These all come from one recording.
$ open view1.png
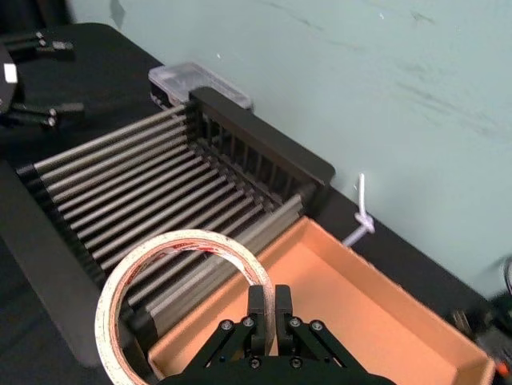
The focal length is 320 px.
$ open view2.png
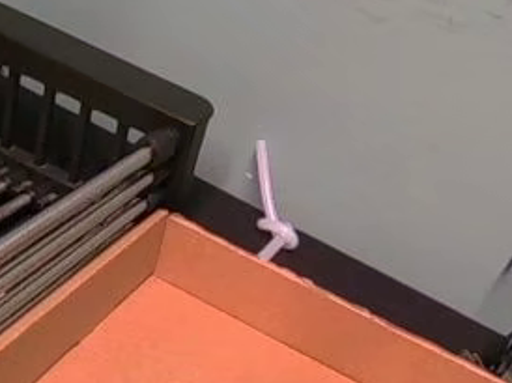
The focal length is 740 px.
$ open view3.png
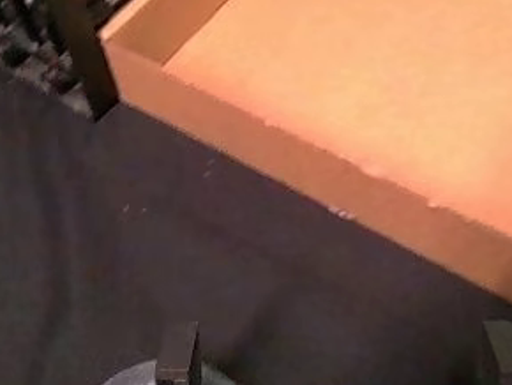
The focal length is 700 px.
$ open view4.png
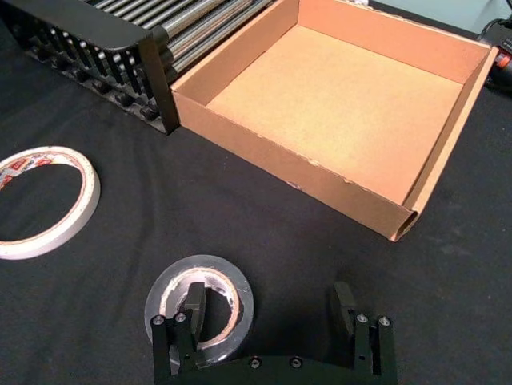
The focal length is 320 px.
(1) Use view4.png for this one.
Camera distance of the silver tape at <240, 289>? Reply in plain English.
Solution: 18.7 centimetres from the camera.
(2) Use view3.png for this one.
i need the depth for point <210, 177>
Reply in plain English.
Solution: 29.0 centimetres from the camera.
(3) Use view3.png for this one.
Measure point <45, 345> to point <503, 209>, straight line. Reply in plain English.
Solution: Roughly 17.7 centimetres.
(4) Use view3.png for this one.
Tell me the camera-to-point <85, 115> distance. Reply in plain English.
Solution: Looks like 31.4 centimetres.
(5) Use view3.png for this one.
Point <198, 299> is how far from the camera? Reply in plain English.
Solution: The depth is 25.9 centimetres.
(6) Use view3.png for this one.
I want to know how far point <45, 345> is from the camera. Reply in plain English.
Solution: Around 25.5 centimetres.
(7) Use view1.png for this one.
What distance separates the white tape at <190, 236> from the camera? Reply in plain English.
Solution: 19.2 centimetres from the camera.
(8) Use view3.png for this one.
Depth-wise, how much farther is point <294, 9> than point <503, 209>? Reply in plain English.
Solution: Estimated 7.5 centimetres.
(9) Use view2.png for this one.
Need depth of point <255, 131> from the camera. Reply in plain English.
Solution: 46.7 centimetres from the camera.
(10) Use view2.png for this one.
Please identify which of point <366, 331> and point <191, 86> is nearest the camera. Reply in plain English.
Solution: Going with point <366, 331>.
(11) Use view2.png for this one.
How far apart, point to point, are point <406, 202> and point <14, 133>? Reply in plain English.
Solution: roughly 22.8 centimetres
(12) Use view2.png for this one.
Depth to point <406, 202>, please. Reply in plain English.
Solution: It's about 43.7 centimetres away.
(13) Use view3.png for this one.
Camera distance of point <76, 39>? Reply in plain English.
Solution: Its depth is about 27.7 centimetres.
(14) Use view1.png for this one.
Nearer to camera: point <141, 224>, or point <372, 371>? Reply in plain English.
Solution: Point <372, 371> is in front.
